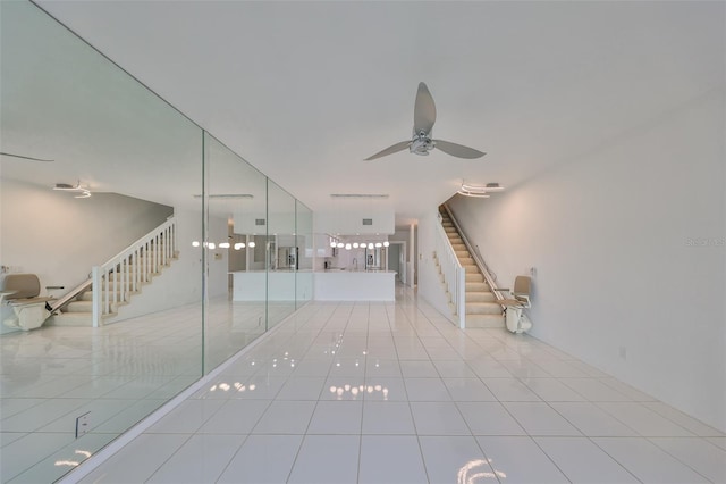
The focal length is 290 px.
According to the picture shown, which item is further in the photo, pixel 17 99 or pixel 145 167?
pixel 145 167

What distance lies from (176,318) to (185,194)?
5.00 feet

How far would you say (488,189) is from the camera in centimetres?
588

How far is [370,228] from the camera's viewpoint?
931 cm

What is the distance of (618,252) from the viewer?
3.53m

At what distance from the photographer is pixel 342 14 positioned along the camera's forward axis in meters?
1.72

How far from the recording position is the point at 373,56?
2072 millimetres

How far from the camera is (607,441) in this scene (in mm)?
2314

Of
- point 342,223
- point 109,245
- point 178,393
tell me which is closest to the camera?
point 109,245

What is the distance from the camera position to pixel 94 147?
2775 millimetres

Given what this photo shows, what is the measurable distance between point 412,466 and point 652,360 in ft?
9.71

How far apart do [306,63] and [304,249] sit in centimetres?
734

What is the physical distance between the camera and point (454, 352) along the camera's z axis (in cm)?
441

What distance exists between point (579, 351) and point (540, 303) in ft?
3.51

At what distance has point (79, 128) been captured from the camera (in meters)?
2.60

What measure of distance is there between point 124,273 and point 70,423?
47.6 inches

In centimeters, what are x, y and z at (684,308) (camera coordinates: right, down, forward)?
(312, 64, 278)

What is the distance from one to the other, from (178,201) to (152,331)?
1.52 m

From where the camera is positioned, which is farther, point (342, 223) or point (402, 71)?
point (342, 223)

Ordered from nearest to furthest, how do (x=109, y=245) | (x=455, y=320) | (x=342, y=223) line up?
(x=109, y=245), (x=455, y=320), (x=342, y=223)

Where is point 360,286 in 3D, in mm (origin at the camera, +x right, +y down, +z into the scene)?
(-92, 1449, 9281)

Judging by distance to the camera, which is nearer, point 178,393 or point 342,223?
point 178,393

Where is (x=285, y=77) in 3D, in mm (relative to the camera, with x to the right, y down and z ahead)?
(-628, -1326, 2320)
